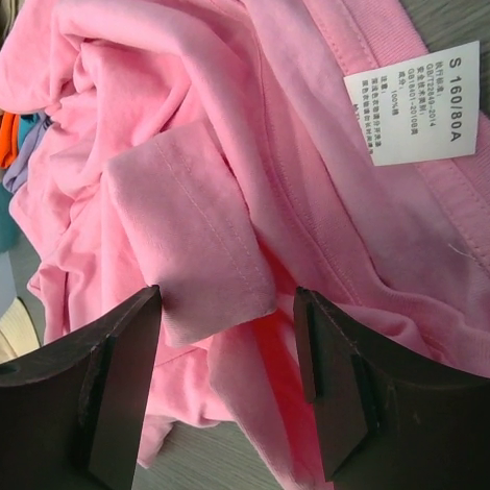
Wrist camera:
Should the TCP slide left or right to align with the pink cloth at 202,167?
Left
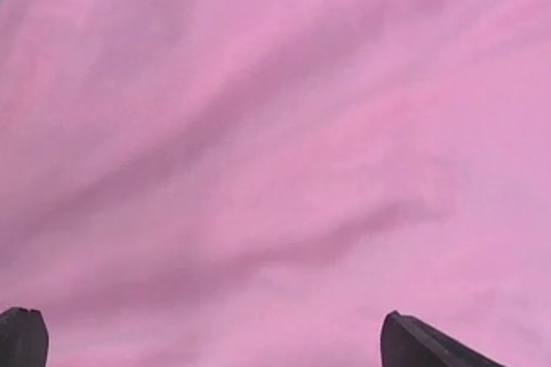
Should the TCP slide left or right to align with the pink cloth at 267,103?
Right
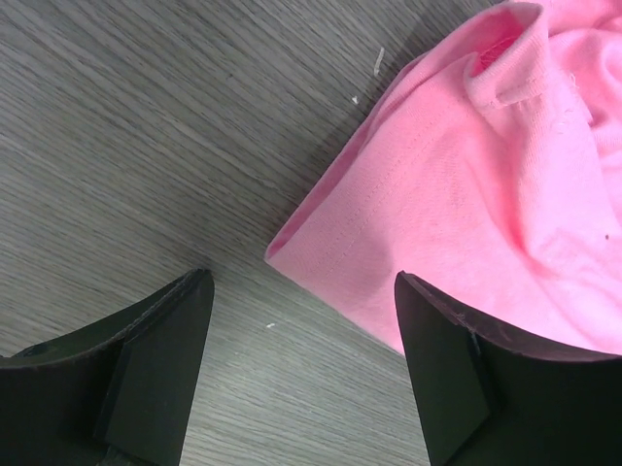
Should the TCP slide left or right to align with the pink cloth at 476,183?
Right
